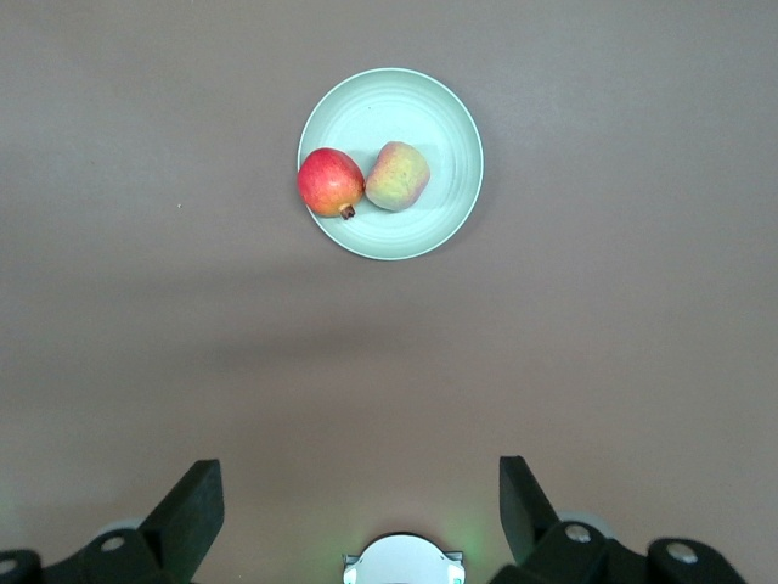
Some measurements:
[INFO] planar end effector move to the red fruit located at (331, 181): left 0.053 m, then up 0.141 m
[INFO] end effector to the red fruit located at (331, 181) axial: 0.373 m
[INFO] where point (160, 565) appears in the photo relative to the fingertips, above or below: below
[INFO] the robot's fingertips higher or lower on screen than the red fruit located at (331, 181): lower
